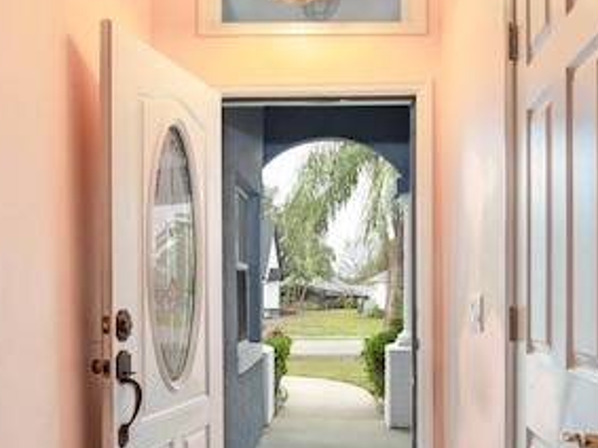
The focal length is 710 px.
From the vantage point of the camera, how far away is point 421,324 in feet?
10.1

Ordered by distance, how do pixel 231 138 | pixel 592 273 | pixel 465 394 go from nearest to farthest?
pixel 592 273 < pixel 465 394 < pixel 231 138

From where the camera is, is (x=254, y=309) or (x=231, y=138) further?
(x=254, y=309)

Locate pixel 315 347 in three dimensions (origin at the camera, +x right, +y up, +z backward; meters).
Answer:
(0.24, -1.85, -10.45)

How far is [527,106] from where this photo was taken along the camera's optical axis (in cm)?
182

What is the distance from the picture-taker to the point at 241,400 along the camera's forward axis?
467 cm

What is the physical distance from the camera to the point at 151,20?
10.5ft

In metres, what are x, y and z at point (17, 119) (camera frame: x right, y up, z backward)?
(-0.73, 0.26, -1.86)

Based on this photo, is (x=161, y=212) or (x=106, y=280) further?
(x=161, y=212)

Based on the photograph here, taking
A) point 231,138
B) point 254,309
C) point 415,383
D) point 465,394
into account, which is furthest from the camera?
point 254,309

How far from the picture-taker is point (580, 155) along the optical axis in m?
1.40

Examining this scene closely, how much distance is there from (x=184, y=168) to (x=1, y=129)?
1082mm

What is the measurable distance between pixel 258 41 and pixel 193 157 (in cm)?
68

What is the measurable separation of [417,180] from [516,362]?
4.62 ft

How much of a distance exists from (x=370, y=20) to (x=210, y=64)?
2.37 feet

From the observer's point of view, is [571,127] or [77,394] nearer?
[571,127]

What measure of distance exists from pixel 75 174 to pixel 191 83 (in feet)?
2.53

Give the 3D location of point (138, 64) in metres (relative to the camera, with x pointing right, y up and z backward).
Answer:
(-0.54, 0.52, -2.44)

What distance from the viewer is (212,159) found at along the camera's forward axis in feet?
9.94

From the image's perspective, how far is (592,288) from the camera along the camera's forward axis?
4.26ft

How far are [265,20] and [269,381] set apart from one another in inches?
160

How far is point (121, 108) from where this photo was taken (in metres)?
2.30

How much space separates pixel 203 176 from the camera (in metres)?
2.94
